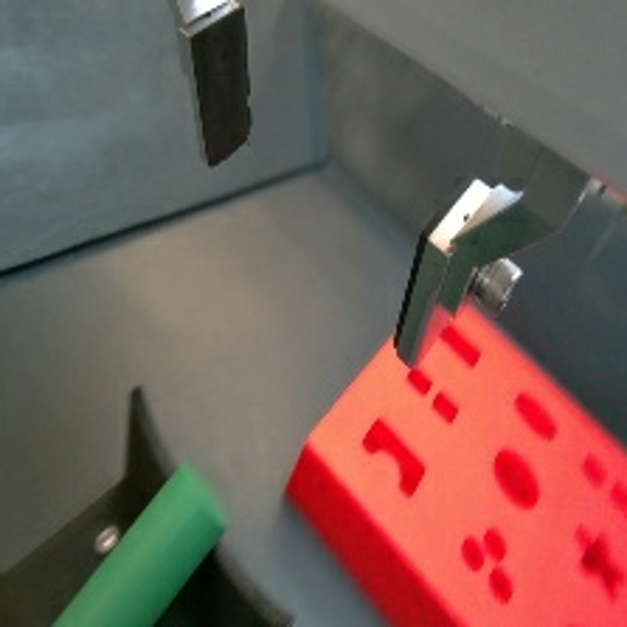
(1) Less than 20 centimeters between the lens and pixel [288, 459]? Reply YES or NO.
Solution: NO
(2) Is it the case that pixel [265, 251] lies farther from the camera than pixel [88, 574]? Reply YES or NO.
Solution: YES
(3) How far does the camera sit from pixel [91, 85]?
Solution: approx. 37.8 centimeters
(4) Would you say pixel [105, 347] is behind pixel [181, 192], depth-wise, from the camera's view? Reply YES or NO.
Solution: NO
(5) Work out how far pixel [442, 352] is from the camera's viewpoint.
Solution: approx. 38.4 centimeters
